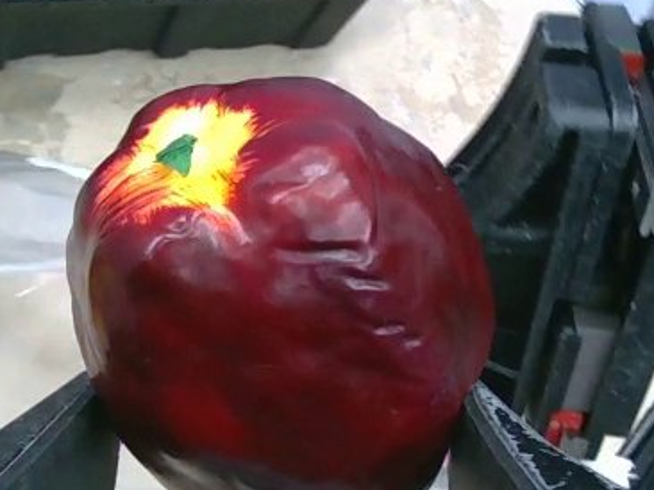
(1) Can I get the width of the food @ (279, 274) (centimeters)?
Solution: Around 6.9 centimeters, I'd say.
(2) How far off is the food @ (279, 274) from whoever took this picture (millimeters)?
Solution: Depth: 104 millimeters.
